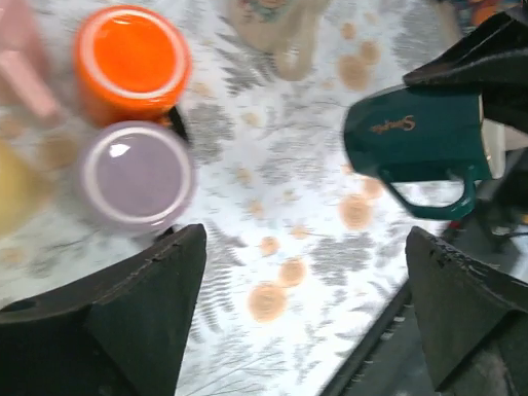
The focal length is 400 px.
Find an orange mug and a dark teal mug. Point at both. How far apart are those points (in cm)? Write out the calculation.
Orange mug: at (133, 57), depth ~ 30.0 cm
Dark teal mug: at (406, 136), depth ~ 28.6 cm
Difference in the image plane ~ 21.1 cm
Depth difference = 30.0 - 28.6 = 1.4 cm
Straight-line distance = sqrt(difference in the image plane**2 + depth difference**2) = sqrt(21.1**2 + 1.4**2) = 21.1 cm
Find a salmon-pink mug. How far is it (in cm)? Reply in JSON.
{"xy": [13, 64], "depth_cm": 26.5}
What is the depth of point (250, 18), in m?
0.403
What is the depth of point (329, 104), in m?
0.477
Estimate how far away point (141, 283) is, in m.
0.093
